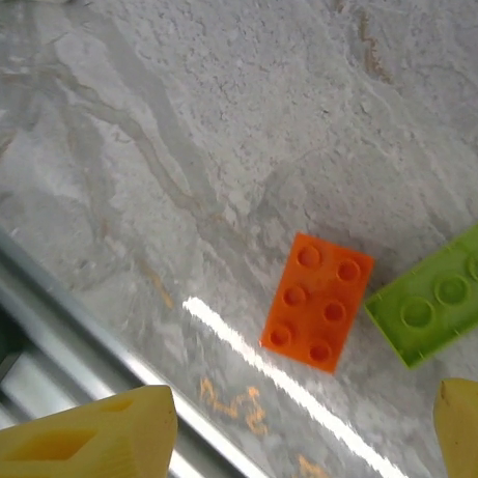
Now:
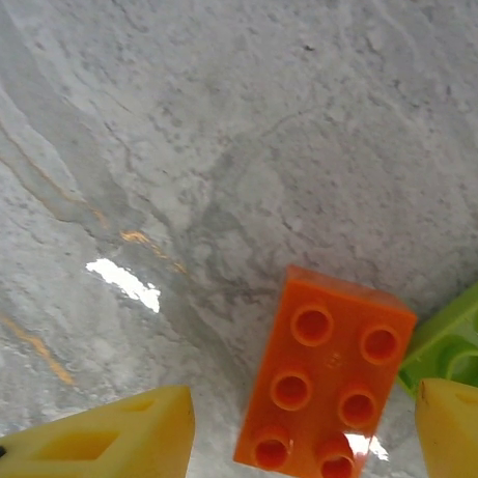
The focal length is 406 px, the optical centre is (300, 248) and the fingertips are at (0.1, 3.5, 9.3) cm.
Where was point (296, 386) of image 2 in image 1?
[297, 294]
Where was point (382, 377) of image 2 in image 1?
[349, 293]
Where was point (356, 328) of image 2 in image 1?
[334, 261]
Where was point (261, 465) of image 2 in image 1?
[274, 344]
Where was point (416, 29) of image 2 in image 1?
[391, 100]
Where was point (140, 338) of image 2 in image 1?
[213, 281]
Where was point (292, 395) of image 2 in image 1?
[295, 300]
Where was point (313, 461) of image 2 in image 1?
[305, 346]
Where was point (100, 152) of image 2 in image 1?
[204, 169]
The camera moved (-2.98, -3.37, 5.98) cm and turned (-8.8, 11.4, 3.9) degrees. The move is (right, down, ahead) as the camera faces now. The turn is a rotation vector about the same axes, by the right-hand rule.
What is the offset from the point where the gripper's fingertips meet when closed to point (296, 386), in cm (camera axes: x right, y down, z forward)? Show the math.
In image 1: (297, 294)
Lens distortion: small
Corrected for the turn = (297, 294) rotated by (8.8, -11.4, -3.9) degrees = (216, 234)
Shift in y = 234 − 386 = -152 px
Pixels from centre = 234 − 248 = -14 px
Depth = (focal length × move down − pixels from centre × move ahead) ÷ shift = (406 × (-3.37) − (-14) × 5.98) ÷ (-152) = (-1368.22 − (-83.72)) ÷ (-152) = -1284.5 ÷ (-152) = 8.5 cm
Right of the camera = (x − centre x) × depth ÷ focal length = (296 − 300) × 8.5 ÷ 406 = -0.1 cm
Down from the camera = (y − centre y) × depth ÷ focal length = (386 − 248) × 8.5 ÷ 406 = 2.9 cm
Offset = (right, down, depth) − fingertips = (-0.1, 2.9, 8.5) − (0.1, 3.5, 9.3) = (-0.2, -0.6, -0.8) cm
Between the fingers? yes
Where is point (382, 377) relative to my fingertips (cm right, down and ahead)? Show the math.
In image 1: (349, 293)
Lens distortion: small
Corrected for the turn = (349, 293) rotated by (8.8, -11.4, -3.9) degrees = (269, 230)
Shift in y = 230 − 377 = -147 px
Pixels from centre = 230 − 248 = -18 px
Depth = (focal length × move down − pixels from centre × move ahead) ÷ shift = (406 × (-3.37) − (-18) × 5.98) ÷ (-147) = (-1368.22 − (-107.64)) ÷ (-147) = -1260.58 ÷ (-147) = 8.6 cm
Right of the camera = (x − centre x) × depth ÷ focal length = (382 − 300) × 8.6 ÷ 406 = 1.7 cm
Down from the camera = (y − centre y) × depth ÷ focal length = (377 − 248) × 8.6 ÷ 406 = 2.7 cm
Offset = (right, down, depth) − fingertips = (1.7, 2.7, 8.6) − (0.1, 3.5, 9.3) = (1.6, -0.8, -0.7) cm
Between the fingers? maybe
